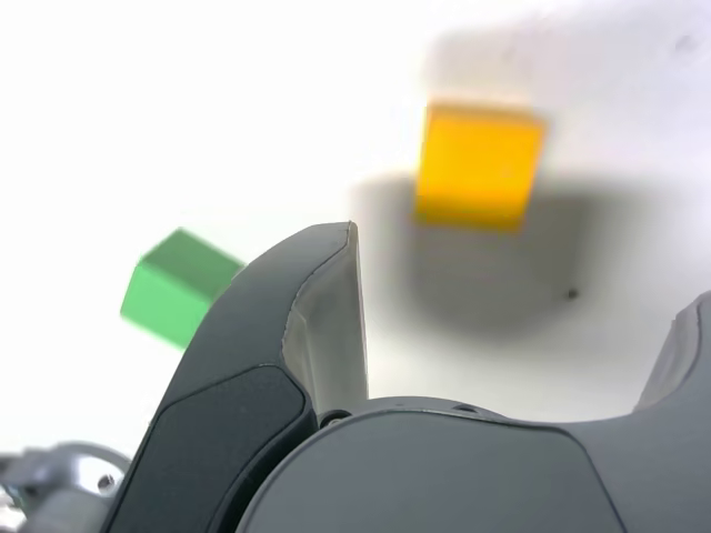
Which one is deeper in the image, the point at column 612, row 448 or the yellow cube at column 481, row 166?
yellow cube at column 481, row 166
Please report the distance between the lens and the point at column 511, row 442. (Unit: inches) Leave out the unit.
2.2
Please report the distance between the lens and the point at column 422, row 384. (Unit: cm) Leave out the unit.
26.2
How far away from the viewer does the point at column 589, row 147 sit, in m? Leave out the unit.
0.181
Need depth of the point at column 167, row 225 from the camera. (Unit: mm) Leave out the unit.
233
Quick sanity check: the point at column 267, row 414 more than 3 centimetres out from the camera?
yes
